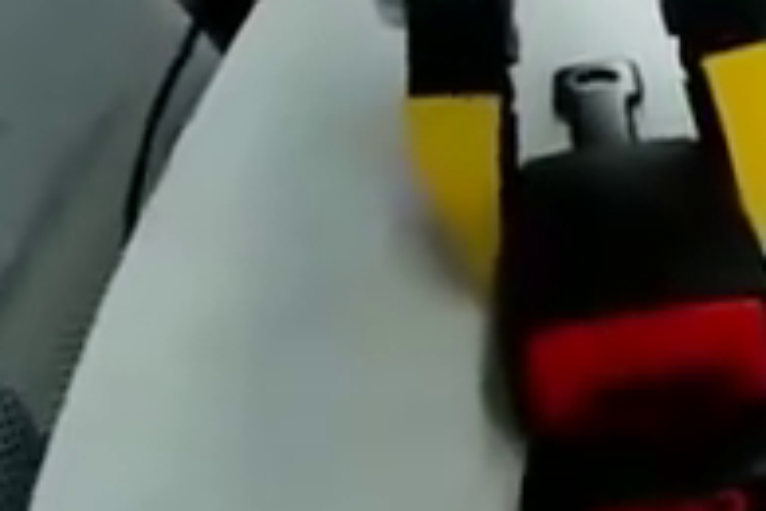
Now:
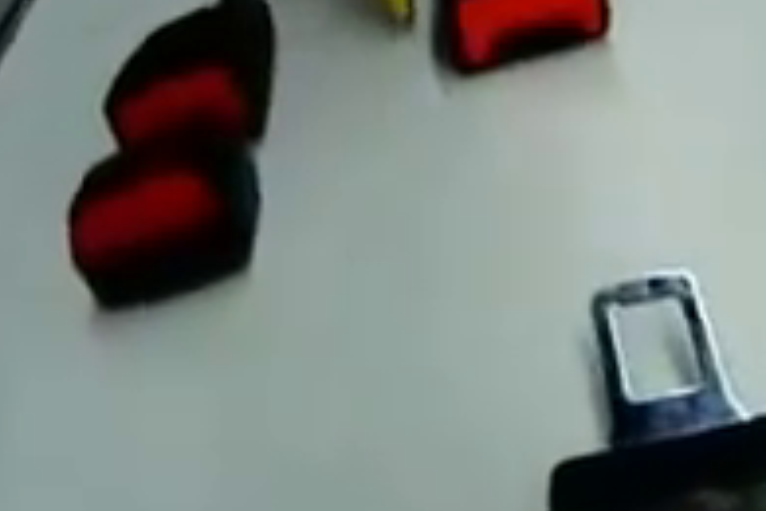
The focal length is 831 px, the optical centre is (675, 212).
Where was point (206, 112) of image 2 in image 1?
[725, 381]
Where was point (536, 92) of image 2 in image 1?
out of view
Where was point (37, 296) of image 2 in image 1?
out of view
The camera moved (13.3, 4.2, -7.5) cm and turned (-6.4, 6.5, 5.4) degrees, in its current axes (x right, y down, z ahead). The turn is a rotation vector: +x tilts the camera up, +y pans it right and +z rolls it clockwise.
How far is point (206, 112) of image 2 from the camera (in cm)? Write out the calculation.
In image 1: (725, 381)
Lens distortion: too large to triangulate
Depth by eye ≈ 21.6 cm
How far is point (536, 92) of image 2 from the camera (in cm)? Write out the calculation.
In image 1: out of view, so can't triangulate
Depth by eye ≈ 24.0 cm
